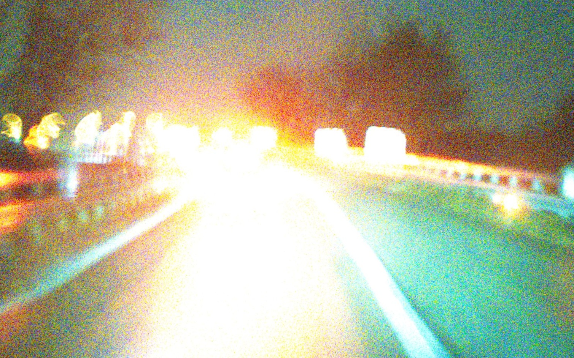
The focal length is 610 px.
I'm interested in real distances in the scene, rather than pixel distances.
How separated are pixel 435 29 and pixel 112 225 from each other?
3032 centimetres

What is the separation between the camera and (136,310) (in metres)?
6.11

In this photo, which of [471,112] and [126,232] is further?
[471,112]

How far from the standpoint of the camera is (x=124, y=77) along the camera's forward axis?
82.5 feet

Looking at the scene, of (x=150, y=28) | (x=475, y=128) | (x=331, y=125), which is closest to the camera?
(x=150, y=28)

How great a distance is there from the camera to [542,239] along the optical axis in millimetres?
10939

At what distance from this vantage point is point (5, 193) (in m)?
9.33

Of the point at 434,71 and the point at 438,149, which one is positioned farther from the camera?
the point at 434,71

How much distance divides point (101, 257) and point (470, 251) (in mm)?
5588

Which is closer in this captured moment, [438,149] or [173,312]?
[173,312]

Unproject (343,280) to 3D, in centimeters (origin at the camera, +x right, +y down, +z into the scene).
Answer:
(68, 116, 739)

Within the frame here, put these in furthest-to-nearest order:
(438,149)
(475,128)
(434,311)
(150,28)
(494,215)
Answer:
(475,128) → (438,149) → (150,28) → (494,215) → (434,311)

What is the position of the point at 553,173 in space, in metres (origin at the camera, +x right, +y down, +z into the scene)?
(5.24, -0.10, 11.82)

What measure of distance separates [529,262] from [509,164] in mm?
6922

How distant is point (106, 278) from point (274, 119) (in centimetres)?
4849

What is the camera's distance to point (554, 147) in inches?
455

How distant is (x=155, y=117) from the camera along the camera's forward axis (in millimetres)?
74654

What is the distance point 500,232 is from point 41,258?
7959 millimetres

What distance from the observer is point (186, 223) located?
13012 mm

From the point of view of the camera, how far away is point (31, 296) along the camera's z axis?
6801 mm

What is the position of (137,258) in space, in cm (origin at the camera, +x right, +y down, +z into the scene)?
(-213, 108, 893)

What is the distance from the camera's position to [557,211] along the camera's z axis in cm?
1194

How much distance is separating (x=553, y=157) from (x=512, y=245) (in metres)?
2.65
